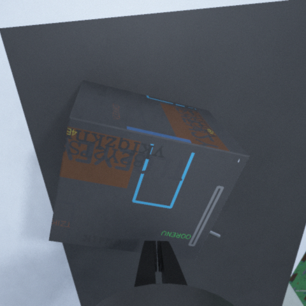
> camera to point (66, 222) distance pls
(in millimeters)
178 millimeters
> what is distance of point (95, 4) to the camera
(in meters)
0.193 meters
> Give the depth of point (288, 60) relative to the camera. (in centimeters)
23.3 centimeters
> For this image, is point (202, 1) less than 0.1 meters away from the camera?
no
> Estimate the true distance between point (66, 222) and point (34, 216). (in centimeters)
11.9 centimeters
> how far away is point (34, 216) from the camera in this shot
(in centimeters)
27.5 centimeters
